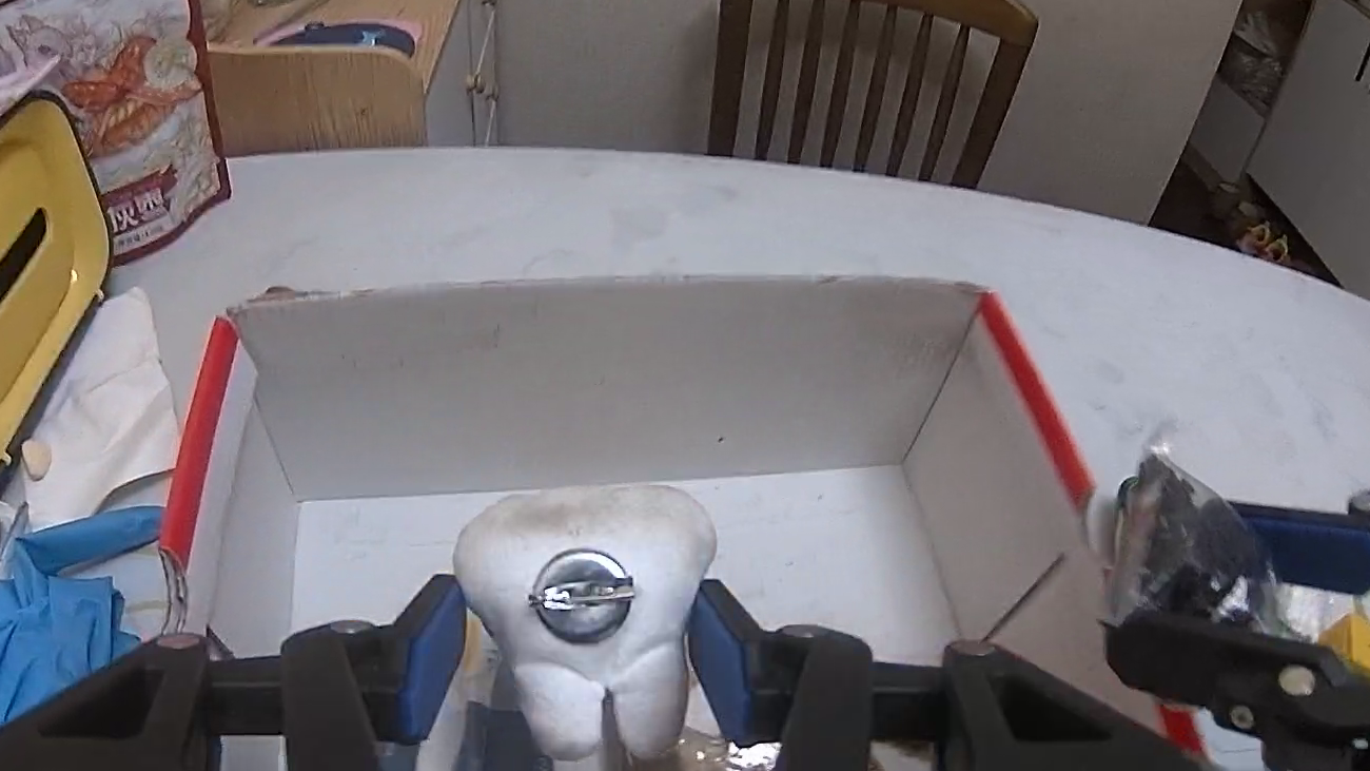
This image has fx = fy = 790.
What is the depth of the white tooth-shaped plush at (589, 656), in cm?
15.2
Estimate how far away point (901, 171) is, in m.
1.08
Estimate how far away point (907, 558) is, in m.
0.31
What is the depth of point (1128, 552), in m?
0.13
